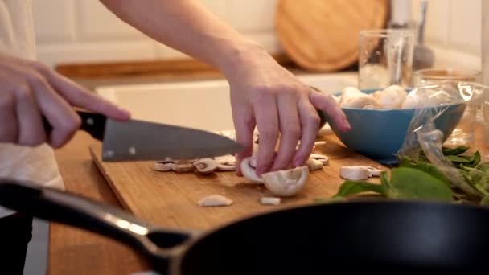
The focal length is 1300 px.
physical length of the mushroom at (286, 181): 0.05 m
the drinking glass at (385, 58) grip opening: 0.09 m
